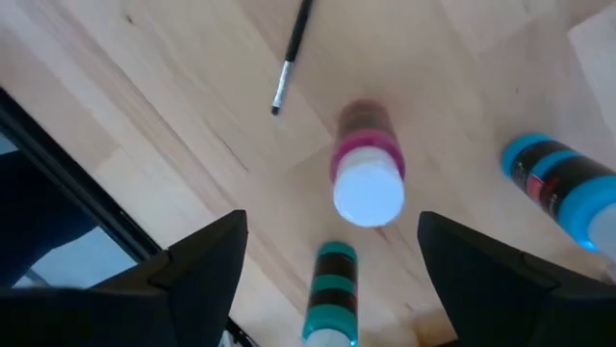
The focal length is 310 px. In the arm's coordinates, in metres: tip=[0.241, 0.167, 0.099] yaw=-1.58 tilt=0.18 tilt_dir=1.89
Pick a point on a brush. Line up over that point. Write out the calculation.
Brush: pixel (292, 53)
Going straight down, the gripper lands at: (339, 206)
Offset right in the image ≈ -0.038 m
Offset up in the image ≈ 0.049 m
Image right, in the arm's axes = (cos(yaw), sin(yaw)) = (cos(-1.58), sin(-1.58)) = (-0.009, -1.000)
Image up, in the arm's axes = (-sin(yaw), cos(yaw)) = (1.000, -0.009)
Move = offset right × image right + offset up × image up = -0.038 × (-0.009, -1.000) + 0.049 × (1.000, -0.009) = (0.049, 0.038) m
Goal = tip + move = (0.241, 0.167) + (0.049, 0.038) = (0.290, 0.205) m
Distance to move = √(0.049² + 0.038²) = 0.062 m
Lined up before the move (within 0.02 m)? 0.062 ≥ 0.02, so no
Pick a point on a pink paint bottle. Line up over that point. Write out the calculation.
Pink paint bottle: pixel (369, 173)
Going straight down, the gripper lands at: (339, 206)
Offset right in the image ≈ 0.010 m
Offset up in the image ≈ 0.013 m
Image right, in the arm's axes = (cos(yaw), sin(yaw)) = (cos(-1.58), sin(-1.58)) = (-0.009, -1.000)
Image up, in the arm's axes = (-sin(yaw), cos(yaw)) = (1.000, -0.009)
Move = offset right × image right + offset up × image up = 0.010 × (-0.009, -1.000) + 0.013 × (1.000, -0.009) = (0.013, -0.010) m
Goal = tip + move = (0.241, 0.167) + (0.013, -0.010) = (0.254, 0.157) m
Distance to move = √(0.013² + (-0.010)²) = 0.016 m
Lined up before the move (within 0.02 m)? 0.016 < 0.02, so yes
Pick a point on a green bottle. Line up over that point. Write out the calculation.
Green bottle: pixel (333, 288)
Going straight down, the gripper lands at: (339, 206)
Offset right in the image ≈ -0.004 m
Offset up in the image ≈ -0.091 m
Image right, in the arm's axes = (cos(yaw), sin(yaw)) = (cos(-1.58), sin(-1.58)) = (-0.009, -1.000)
Image up, in the arm's axes = (-sin(yaw), cos(yaw)) = (1.000, -0.009)
Move = offset right × image right + offset up × image up = -0.004 × (-0.009, -1.000) + (-0.091) × (1.000, -0.009) = (-0.091, 0.005) m
Goal = tip + move = (0.241, 0.167) + (-0.091, 0.005) = (0.150, 0.172) m
Distance to move = √((-0.091)² + 0.005²) = 0.091 m
Lined up before the move (within 0.02 m)? 0.091 ≥ 0.02, so no
